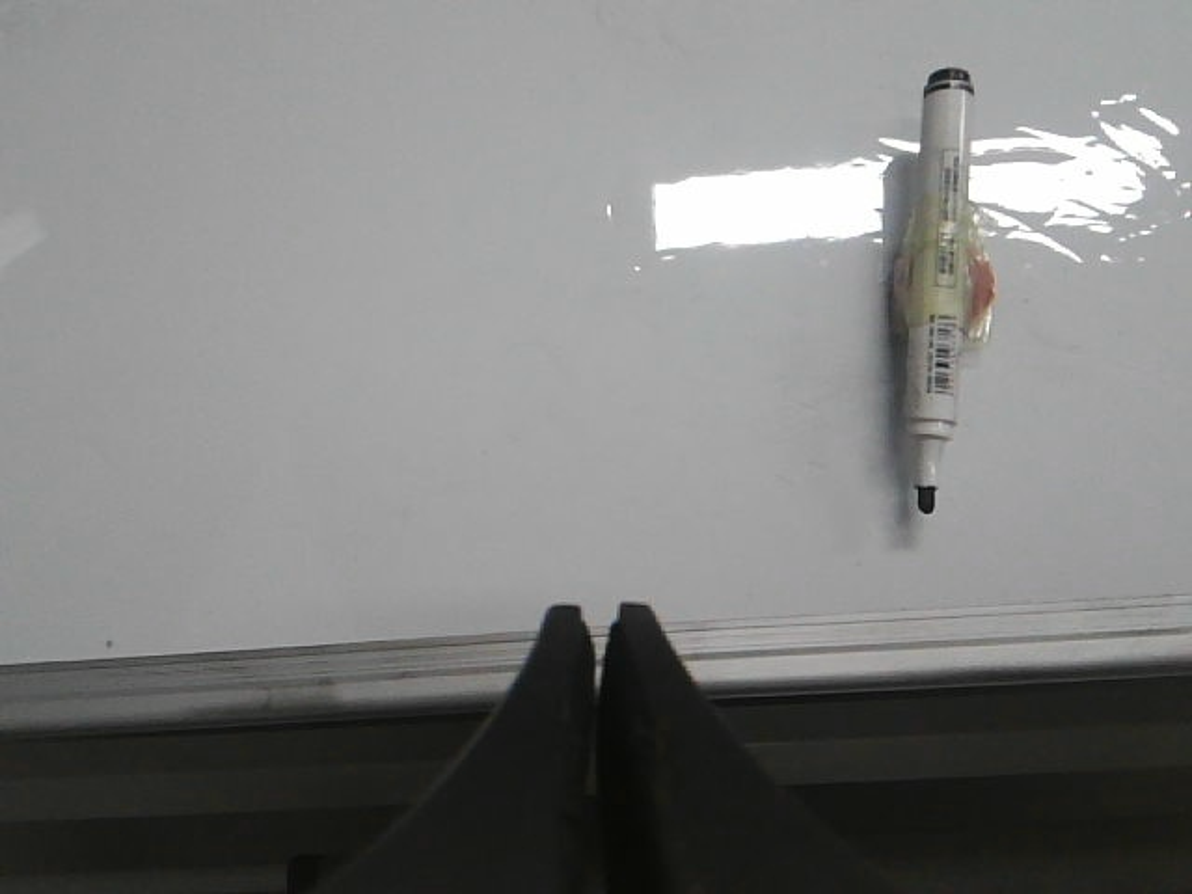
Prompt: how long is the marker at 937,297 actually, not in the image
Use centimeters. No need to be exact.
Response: 14

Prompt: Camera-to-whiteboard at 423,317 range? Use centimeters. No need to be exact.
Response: 30

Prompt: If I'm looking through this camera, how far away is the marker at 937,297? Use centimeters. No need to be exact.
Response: 27

